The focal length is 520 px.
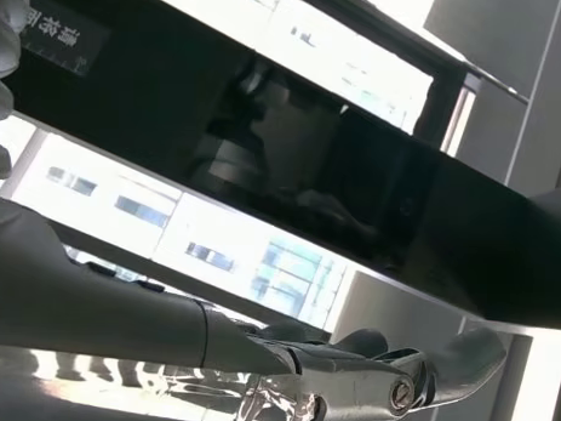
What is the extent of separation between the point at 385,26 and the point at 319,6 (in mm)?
408

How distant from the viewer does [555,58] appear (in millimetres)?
3298

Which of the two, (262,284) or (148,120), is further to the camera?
(262,284)

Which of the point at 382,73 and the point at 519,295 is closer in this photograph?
the point at 519,295

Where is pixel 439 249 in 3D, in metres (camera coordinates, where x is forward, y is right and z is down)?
(0.524, 0.165, 0.040)

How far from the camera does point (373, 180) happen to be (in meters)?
0.51

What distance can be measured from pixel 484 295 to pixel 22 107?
1.509 feet

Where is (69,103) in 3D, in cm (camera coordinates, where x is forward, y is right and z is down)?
(44.6, -16.5, -8.5)

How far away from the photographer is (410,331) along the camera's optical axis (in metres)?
2.97

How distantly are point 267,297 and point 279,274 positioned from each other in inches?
5.32

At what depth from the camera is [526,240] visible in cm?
52.8

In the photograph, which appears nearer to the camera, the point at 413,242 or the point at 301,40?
the point at 413,242

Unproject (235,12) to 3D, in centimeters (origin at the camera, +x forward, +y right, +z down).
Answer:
(281.7, -22.5, -104.3)

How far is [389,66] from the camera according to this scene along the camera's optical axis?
9.874ft

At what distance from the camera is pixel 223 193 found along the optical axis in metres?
0.47

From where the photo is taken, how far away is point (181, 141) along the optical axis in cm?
46.5

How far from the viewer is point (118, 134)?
45.4 centimetres

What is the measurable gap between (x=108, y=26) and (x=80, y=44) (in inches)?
1.06

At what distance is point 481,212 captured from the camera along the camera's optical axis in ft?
1.77

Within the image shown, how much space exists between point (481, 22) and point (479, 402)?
233.1 centimetres

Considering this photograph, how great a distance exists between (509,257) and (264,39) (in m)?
2.53
